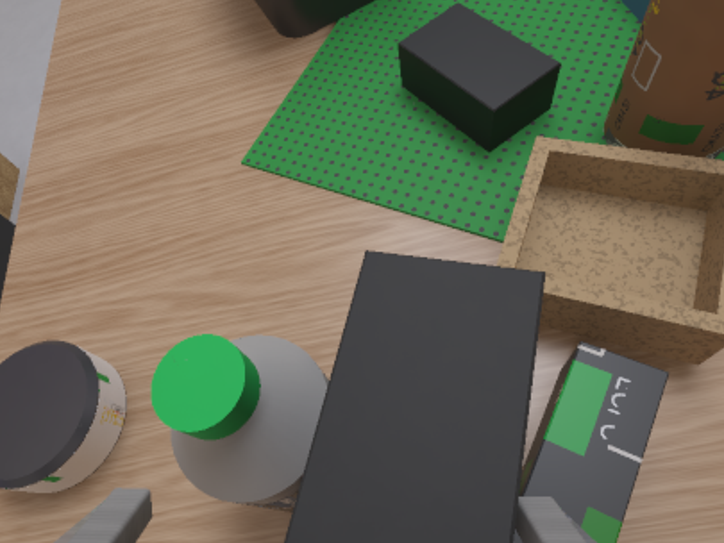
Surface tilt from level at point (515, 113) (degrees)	90°
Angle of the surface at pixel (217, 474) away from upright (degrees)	34°
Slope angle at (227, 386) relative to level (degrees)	0°
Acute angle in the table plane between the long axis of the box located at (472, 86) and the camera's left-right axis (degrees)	54°
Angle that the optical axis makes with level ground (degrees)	59°
